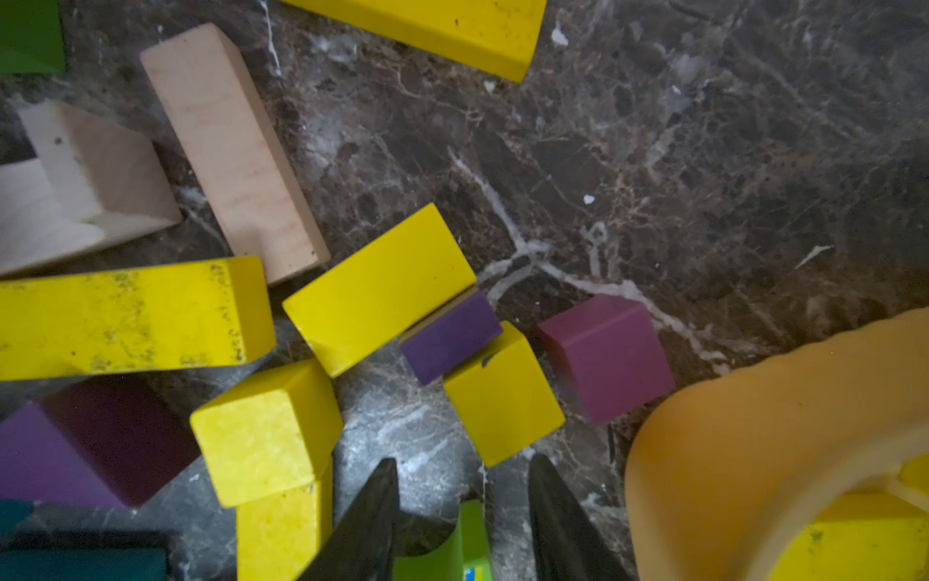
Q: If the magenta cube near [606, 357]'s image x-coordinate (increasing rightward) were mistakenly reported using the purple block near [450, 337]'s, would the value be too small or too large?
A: Too small.
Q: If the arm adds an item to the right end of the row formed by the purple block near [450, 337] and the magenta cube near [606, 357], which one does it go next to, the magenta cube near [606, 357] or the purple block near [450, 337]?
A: The magenta cube.
